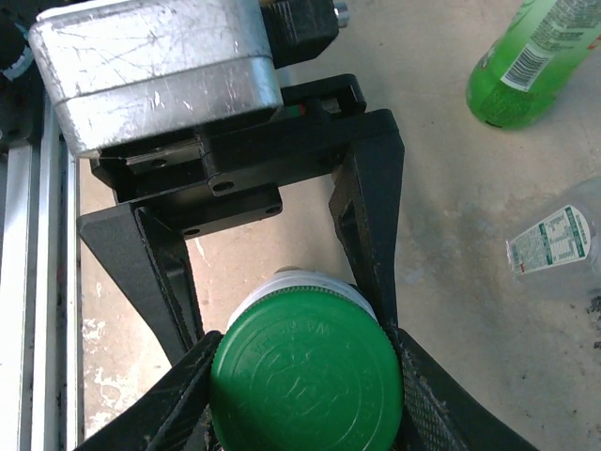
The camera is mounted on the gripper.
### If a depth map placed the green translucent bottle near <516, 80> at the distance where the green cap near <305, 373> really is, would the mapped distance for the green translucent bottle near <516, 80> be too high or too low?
Too low.

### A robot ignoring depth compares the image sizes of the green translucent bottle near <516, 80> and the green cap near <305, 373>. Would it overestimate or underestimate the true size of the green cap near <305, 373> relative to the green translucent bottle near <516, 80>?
Overestimate.

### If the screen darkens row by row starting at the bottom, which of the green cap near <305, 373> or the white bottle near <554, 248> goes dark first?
The green cap.

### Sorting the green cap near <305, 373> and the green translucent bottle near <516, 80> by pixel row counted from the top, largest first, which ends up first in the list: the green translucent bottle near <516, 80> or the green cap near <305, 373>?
The green cap.

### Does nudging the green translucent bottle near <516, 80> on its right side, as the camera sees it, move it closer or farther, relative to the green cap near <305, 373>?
Closer.

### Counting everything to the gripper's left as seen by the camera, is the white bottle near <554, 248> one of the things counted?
No.

